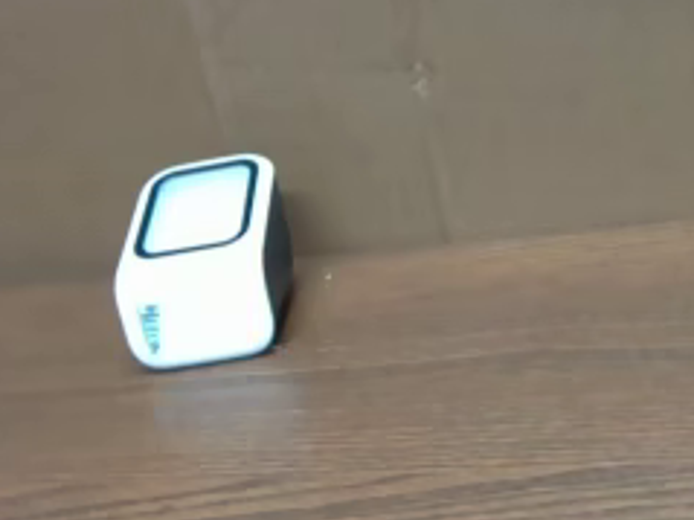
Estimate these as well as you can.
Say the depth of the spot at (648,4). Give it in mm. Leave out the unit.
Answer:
557
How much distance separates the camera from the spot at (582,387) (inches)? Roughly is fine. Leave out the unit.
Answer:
18
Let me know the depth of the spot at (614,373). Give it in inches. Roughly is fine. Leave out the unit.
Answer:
18
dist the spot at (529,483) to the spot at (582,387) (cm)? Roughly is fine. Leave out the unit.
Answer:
8
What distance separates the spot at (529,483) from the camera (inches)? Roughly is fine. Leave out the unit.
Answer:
16
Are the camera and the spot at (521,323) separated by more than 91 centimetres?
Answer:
No.
